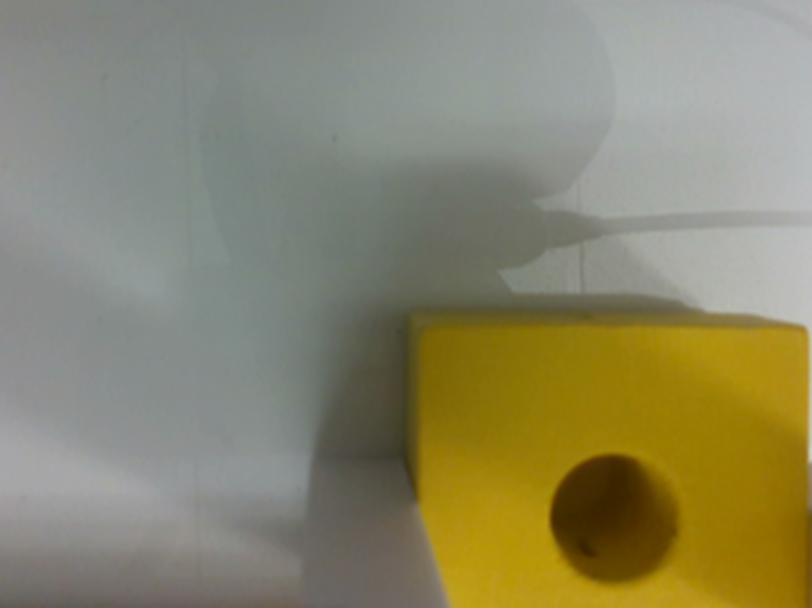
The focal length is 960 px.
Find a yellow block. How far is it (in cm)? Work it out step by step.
Pixel: (644, 490)
Endpoints: (412, 460), (804, 460)
Apparent size = 804 - 412 = 392 px
Real size ~ 4.9 cm
Distance from the camera = focal length * real size / apparent size = 960 * 4.9 / 392 = 12.0 cm
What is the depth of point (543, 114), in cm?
15.1
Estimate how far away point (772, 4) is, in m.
0.15
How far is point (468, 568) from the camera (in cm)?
12.2
